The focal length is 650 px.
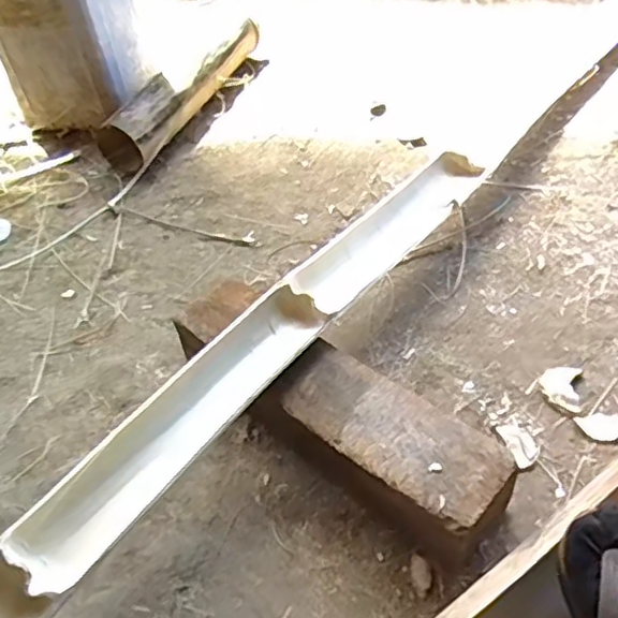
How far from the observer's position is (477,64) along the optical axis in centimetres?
138.8

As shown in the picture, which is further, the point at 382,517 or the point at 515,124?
the point at 515,124

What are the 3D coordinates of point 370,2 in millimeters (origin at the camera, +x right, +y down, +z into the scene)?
(153, -759, 1621)

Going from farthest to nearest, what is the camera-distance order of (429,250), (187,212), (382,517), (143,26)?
(143,26) → (187,212) → (429,250) → (382,517)

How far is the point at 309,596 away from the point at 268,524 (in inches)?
3.60

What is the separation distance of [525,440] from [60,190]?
908 mm

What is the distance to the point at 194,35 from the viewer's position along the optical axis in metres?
1.501

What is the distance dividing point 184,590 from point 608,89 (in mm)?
1159

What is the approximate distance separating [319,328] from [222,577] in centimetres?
29.4

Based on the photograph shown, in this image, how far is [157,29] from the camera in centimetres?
157.1

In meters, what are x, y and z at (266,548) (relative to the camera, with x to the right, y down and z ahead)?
(-0.047, 0.264, 0.720)

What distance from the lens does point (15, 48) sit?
1.220 meters

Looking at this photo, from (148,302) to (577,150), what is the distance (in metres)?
0.773

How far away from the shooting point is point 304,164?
116.9cm

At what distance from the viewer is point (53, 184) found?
3.972 ft

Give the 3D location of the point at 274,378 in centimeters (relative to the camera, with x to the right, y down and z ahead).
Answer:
(-4.0, 8.0, 75.6)

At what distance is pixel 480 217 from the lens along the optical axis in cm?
104.3

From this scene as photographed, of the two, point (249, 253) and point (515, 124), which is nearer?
point (249, 253)

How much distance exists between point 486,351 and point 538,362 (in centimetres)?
6.6

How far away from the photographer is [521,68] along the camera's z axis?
4.440 feet

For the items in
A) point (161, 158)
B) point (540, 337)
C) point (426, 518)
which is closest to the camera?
point (426, 518)

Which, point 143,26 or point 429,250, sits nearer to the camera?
point 429,250

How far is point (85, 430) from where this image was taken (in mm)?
829
